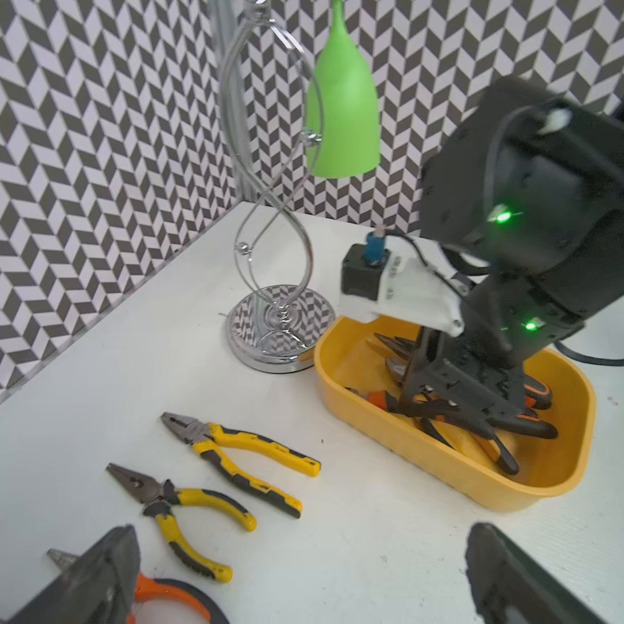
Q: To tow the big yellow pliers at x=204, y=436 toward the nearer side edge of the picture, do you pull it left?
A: yes
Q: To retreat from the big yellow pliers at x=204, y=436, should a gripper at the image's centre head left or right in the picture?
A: right
